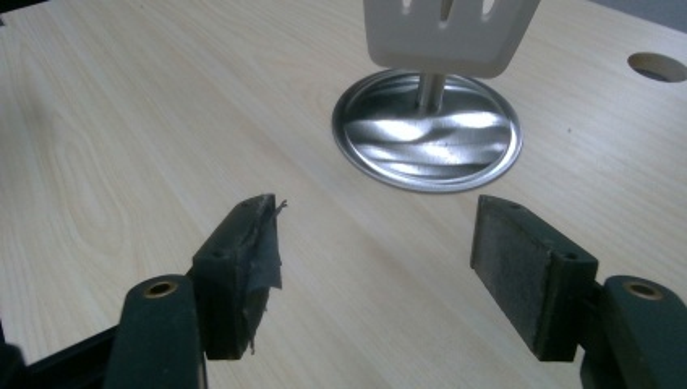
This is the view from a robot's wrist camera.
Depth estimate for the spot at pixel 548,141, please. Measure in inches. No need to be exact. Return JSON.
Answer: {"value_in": 10}
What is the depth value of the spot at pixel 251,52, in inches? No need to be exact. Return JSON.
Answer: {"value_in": 14}
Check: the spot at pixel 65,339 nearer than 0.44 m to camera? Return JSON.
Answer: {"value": true}
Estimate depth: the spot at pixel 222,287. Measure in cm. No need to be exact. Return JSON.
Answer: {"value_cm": 7}
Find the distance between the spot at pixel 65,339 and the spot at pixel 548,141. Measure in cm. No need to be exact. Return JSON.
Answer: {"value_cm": 34}
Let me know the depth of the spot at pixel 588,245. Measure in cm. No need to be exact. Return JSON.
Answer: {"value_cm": 21}
